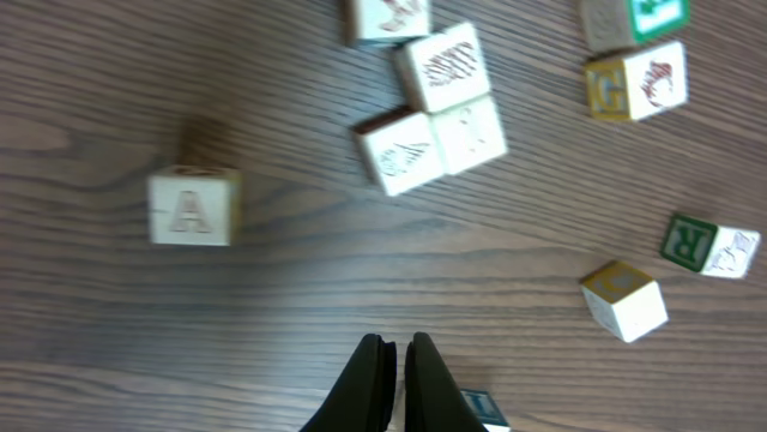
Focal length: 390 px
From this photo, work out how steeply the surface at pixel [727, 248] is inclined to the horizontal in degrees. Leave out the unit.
2
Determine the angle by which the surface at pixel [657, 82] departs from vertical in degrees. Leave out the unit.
89
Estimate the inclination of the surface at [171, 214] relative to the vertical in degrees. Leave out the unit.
89
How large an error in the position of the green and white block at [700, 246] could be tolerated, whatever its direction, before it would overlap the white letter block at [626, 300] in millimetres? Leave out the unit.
24
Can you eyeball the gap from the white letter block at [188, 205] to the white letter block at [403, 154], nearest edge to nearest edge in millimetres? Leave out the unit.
58
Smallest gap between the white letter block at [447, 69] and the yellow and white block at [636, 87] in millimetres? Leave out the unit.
67
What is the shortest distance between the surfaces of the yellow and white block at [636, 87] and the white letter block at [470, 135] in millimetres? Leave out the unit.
63
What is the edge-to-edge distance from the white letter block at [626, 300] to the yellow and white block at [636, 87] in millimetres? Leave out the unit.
91
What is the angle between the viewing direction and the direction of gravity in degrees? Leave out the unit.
19
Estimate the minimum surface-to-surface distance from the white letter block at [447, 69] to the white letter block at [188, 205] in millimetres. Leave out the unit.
87
